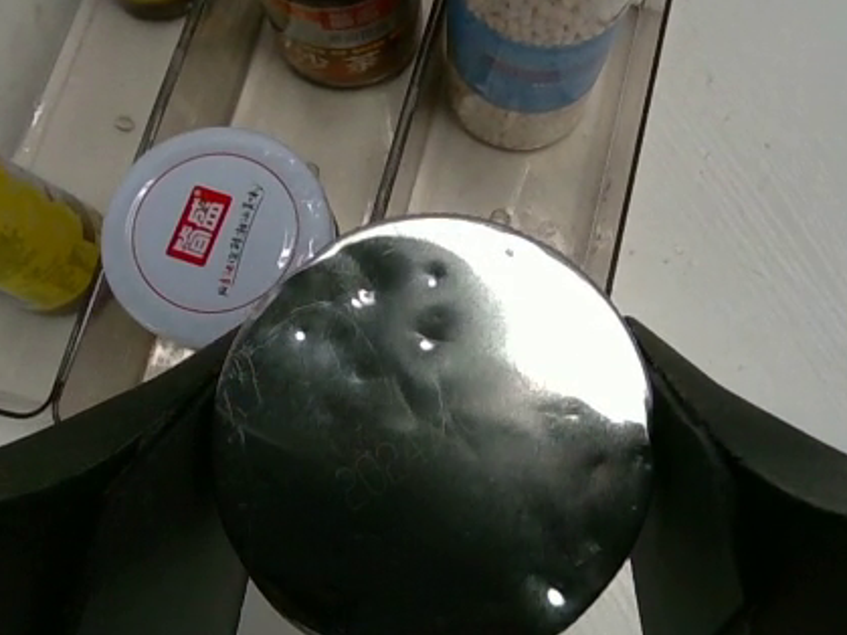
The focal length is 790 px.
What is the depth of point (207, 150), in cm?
21.6
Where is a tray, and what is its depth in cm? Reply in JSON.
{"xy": [61, 81], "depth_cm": 32.1}
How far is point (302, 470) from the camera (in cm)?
10.0
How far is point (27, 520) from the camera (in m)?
0.063
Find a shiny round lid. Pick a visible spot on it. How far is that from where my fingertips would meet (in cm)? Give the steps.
Where the fingertips would meet: pixel (448, 334), depth ≈ 14.9 cm
Shiny round lid: pixel (433, 451), depth ≈ 10.0 cm
Forward = object depth - fingertip depth = 10.0 - 14.9 = -4.9 cm
Right of the fingertips ≈ 0.0 cm
Down from the fingertips ≈ 0.9 cm
Total distance = sqrt(forward^2 + right^2 + down^2) = sqrt((-4.9)^2 + 0.0^2 + 0.9^2) = 5.0 cm
